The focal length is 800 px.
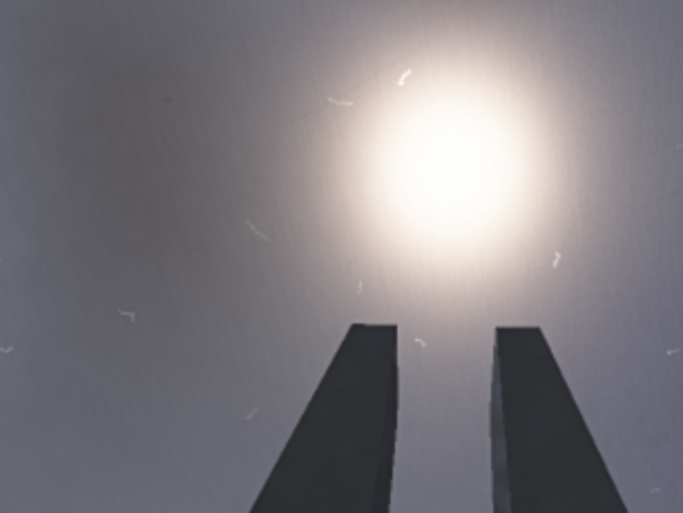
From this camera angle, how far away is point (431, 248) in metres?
0.276

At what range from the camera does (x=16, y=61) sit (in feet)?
0.855

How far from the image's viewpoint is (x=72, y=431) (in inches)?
13.36

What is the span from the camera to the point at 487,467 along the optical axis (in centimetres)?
32.6

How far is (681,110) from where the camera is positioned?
9.34 inches

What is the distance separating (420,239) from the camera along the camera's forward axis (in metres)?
0.275

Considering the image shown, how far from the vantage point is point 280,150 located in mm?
264

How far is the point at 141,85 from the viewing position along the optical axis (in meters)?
0.259
